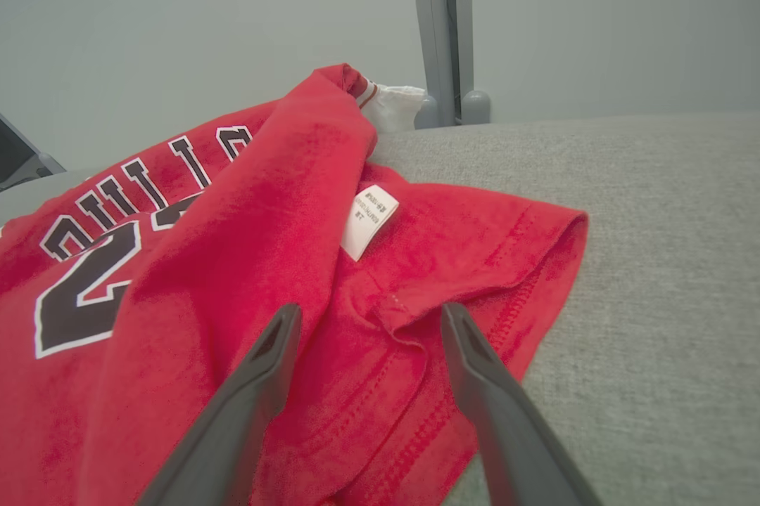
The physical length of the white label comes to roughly 3.0cm.
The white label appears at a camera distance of 14.3cm.
